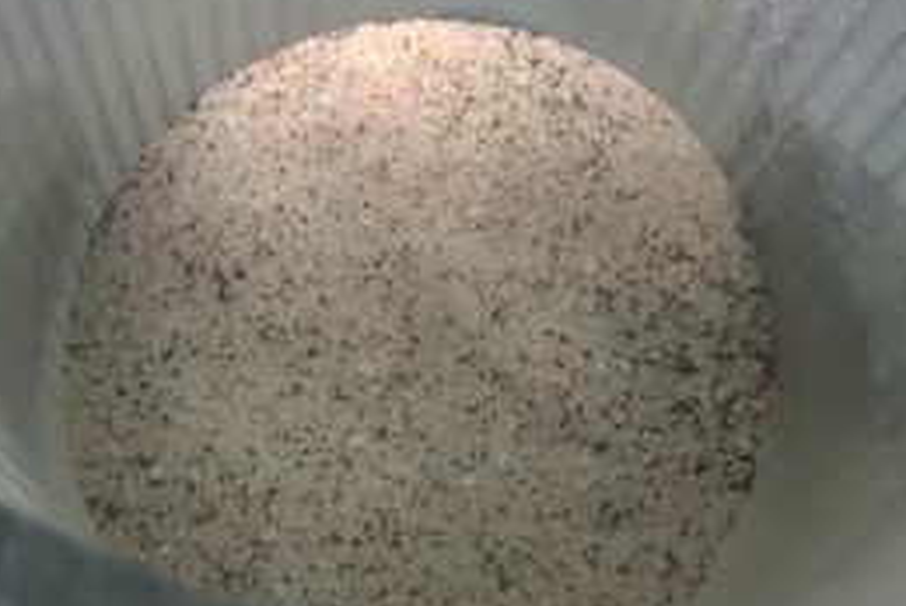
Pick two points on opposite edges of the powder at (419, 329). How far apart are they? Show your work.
True span ≈ 8.9 cm
Endpoints: (86, 263), (765, 399)
Span in pixels = √((765 − 86)² + (399 − 263)²) = 692 px
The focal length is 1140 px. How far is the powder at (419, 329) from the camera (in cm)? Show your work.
Distance = focal length × true span / span in pixels = 1140 × 8.9 / 692 = 14.7 cm
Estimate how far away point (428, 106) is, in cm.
15.9
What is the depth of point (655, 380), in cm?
14.3
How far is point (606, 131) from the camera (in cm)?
15.7
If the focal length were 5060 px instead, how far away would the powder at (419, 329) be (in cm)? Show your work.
Distance = focal length × true span / span in pixels = 5060 × 8.9 / 692 = 65.1 cm
